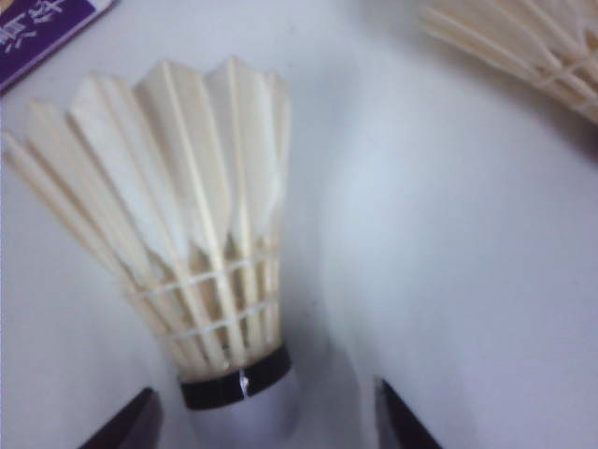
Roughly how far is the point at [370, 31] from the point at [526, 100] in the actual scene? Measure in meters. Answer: Approximately 0.053 meters.
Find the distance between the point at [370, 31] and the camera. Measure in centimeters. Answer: Estimated at 13.9 centimeters.
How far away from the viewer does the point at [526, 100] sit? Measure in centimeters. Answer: I'd say 13.0 centimeters.
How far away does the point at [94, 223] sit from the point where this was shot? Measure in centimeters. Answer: About 8.4 centimeters from the camera.
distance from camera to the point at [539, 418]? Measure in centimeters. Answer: About 11.0 centimeters.
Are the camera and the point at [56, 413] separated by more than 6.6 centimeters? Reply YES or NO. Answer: YES
